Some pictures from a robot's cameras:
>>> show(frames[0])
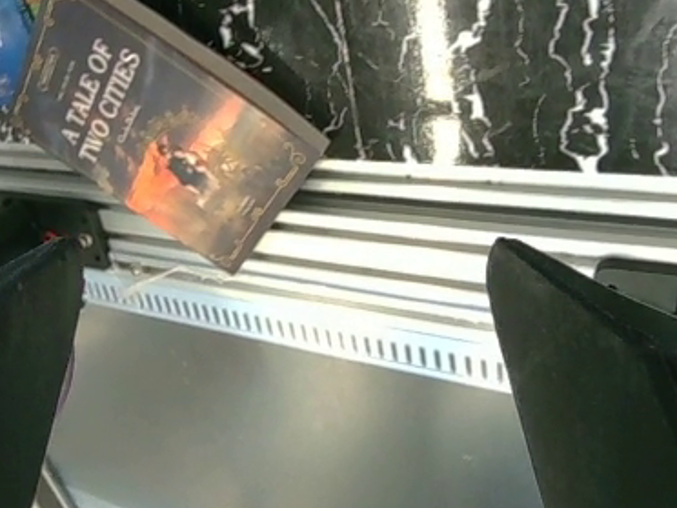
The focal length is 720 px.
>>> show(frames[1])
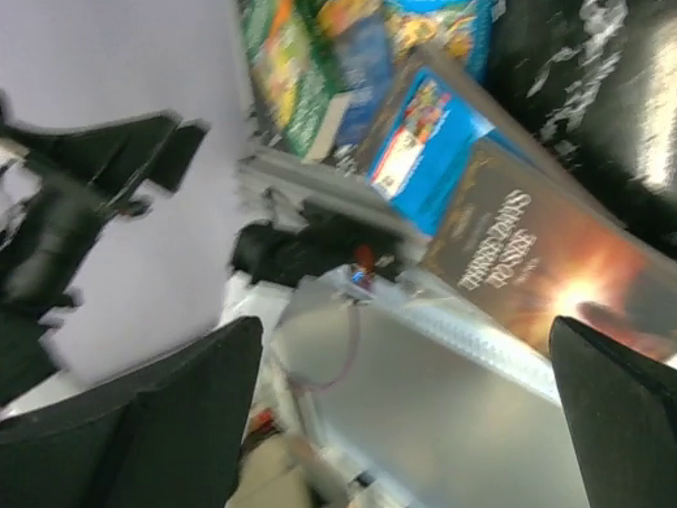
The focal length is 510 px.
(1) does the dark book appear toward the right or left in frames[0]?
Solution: Left
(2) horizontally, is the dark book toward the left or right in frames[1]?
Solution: Right
